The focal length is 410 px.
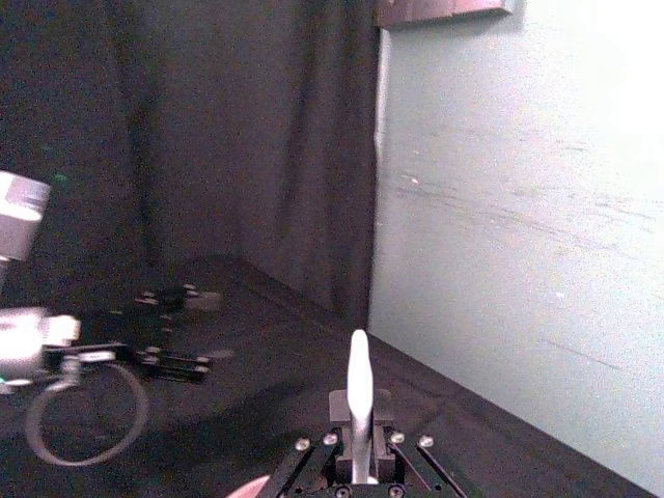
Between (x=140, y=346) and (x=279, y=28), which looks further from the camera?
(x=279, y=28)

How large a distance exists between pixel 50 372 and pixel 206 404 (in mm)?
161

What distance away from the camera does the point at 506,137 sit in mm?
704

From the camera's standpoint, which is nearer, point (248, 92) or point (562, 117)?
point (562, 117)

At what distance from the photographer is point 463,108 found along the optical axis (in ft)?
2.46

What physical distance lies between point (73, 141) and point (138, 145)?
0.10 metres

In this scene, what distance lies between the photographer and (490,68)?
70.1 cm

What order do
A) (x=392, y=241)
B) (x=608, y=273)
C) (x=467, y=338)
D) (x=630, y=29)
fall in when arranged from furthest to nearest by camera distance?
(x=392, y=241) > (x=467, y=338) > (x=608, y=273) > (x=630, y=29)

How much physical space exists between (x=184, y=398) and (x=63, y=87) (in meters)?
0.53

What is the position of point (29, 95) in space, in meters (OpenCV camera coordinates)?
(-0.467, -0.238, 0.626)

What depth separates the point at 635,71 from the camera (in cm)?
55.8

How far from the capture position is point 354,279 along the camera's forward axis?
3.188 feet

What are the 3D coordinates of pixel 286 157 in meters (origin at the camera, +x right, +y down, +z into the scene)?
(-0.095, -0.198, 0.876)

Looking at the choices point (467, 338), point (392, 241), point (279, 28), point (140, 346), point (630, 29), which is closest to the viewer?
point (140, 346)

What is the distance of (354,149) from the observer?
2.906 feet

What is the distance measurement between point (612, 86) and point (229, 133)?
2.134 feet

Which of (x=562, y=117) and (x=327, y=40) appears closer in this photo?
(x=562, y=117)

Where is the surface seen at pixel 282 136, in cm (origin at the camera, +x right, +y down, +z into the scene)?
(-10.2, -23.8, 85.7)

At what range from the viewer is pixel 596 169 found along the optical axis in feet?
2.02

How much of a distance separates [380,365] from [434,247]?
0.39m

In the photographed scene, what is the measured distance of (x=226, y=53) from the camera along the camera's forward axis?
760 millimetres

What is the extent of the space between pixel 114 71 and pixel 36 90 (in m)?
0.12

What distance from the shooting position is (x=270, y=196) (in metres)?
0.90
